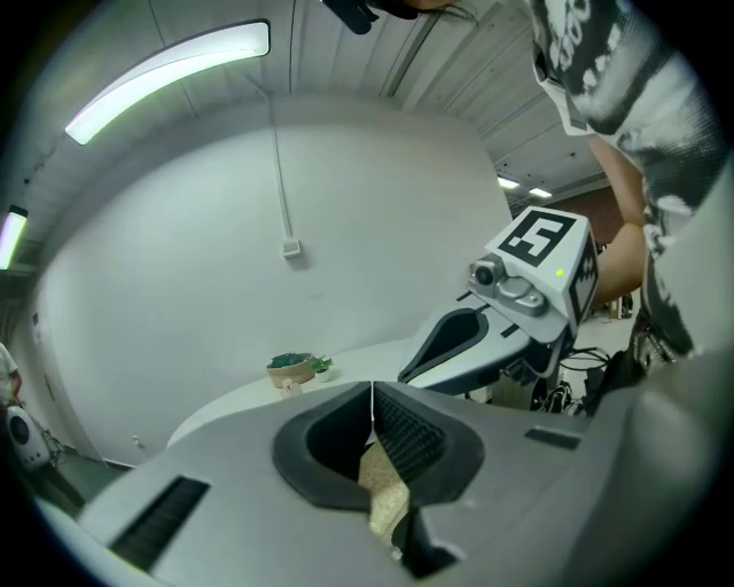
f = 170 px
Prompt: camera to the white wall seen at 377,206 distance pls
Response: 38.3 inches.

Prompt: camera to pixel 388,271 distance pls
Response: 38.7 inches.

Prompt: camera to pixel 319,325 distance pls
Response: 34.2 inches.

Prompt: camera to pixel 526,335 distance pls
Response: 3.5 inches.

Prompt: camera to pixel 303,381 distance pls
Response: 25.2 inches.

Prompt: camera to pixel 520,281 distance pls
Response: 4.3 inches.

